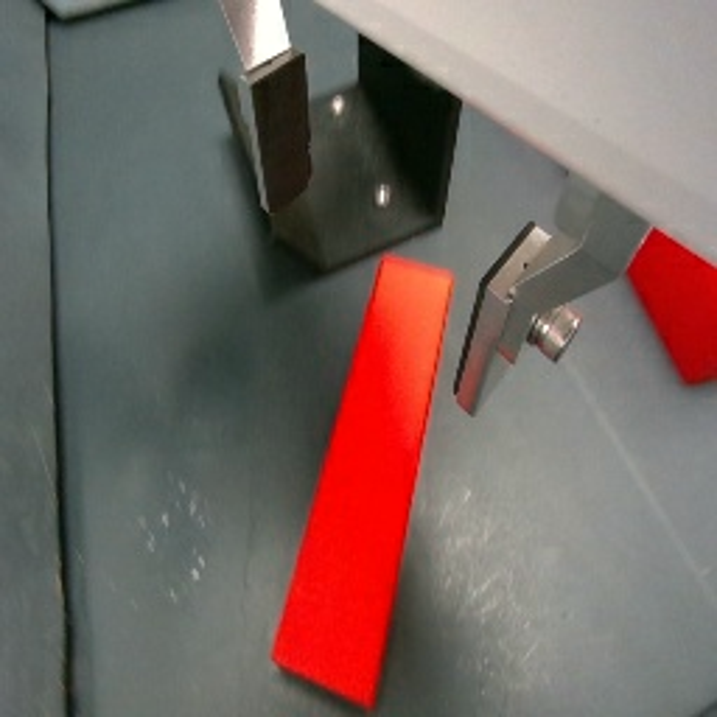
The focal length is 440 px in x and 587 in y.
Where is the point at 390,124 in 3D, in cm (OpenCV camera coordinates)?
(2.7, -11.6, 28.9)

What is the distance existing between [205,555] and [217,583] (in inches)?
0.43

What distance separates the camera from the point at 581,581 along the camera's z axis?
0.18 metres

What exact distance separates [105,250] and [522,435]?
0.833 feet

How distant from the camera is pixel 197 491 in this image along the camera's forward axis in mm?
203

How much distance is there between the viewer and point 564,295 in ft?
0.33

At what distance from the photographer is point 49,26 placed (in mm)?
380

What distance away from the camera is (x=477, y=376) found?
12.9cm

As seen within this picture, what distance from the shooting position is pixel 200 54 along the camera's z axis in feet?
1.17

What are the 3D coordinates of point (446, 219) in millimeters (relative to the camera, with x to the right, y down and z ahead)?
(60, -65, 273)

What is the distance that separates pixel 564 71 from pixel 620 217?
35 millimetres

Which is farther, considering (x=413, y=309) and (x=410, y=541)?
(x=413, y=309)

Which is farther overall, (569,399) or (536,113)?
(569,399)

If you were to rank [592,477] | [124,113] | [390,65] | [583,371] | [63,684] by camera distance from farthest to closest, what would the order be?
[124,113] > [390,65] > [583,371] > [592,477] > [63,684]

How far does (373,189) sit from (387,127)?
4.2 centimetres

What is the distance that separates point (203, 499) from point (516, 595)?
0.464 ft

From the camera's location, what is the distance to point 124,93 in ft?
1.10

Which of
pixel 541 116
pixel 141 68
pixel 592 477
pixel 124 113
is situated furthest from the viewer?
pixel 141 68

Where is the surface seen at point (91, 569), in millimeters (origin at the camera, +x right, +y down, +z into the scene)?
(-113, 70, 189)

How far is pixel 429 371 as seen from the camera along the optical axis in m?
0.20

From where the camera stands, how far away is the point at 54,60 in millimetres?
358

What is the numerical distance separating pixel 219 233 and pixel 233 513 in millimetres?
136

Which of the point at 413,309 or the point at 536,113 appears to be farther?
the point at 413,309
